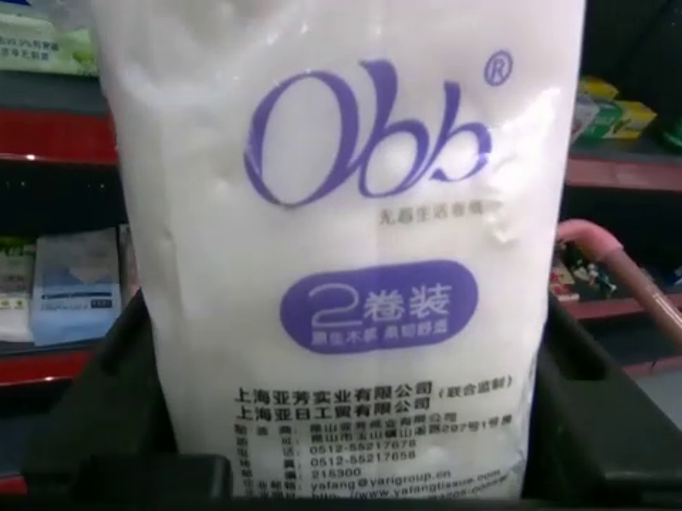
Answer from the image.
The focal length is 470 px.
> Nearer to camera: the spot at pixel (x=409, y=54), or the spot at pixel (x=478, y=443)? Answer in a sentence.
Of the spot at pixel (x=409, y=54) and the spot at pixel (x=478, y=443), the camera is closer to the spot at pixel (x=409, y=54).
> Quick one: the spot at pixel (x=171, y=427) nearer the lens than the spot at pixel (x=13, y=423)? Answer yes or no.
Yes.
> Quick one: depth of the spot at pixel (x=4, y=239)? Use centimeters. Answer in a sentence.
The camera sees the spot at pixel (x=4, y=239) at a depth of 70.6cm.
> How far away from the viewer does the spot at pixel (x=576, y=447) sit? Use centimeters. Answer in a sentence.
In this image, the depth of the spot at pixel (x=576, y=447) is roughly 7.4cm.
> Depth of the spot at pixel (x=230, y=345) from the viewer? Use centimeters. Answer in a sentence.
The distance from the camera to the spot at pixel (x=230, y=345) comes out to 6.7cm.
